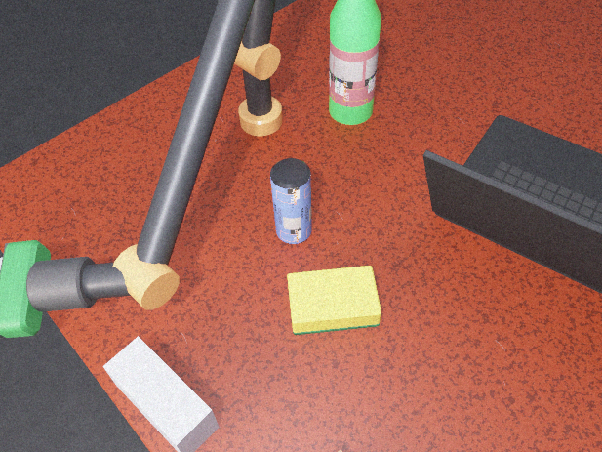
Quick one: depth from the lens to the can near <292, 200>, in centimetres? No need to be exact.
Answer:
That's 79 centimetres.
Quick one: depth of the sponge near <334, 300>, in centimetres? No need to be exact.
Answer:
That's 78 centimetres.
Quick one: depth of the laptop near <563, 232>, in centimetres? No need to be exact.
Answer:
That's 68 centimetres.
